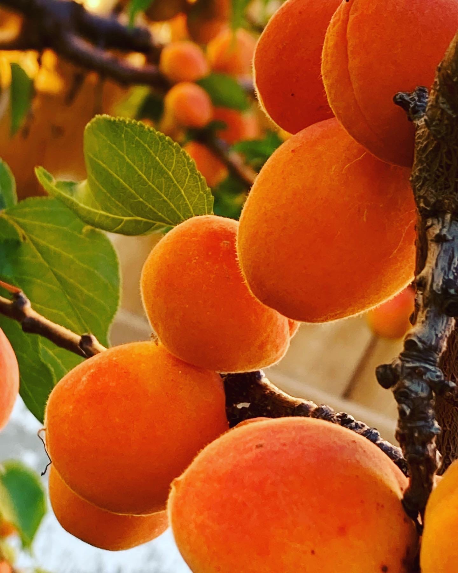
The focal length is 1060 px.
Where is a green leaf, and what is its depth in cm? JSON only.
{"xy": [131, 180], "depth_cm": 33.1}
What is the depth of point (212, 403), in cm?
27.8
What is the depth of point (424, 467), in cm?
20.8
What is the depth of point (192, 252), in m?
0.281
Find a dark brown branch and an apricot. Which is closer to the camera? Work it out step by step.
Dark brown branch: pixel (281, 406), depth ≈ 27.9 cm
Apricot: pixel (327, 229), depth ≈ 23.9 cm
Compare the depths: 23.9 < 27.9
Closer: apricot
